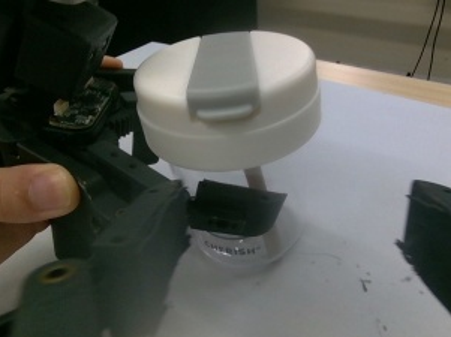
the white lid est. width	7.4 cm.
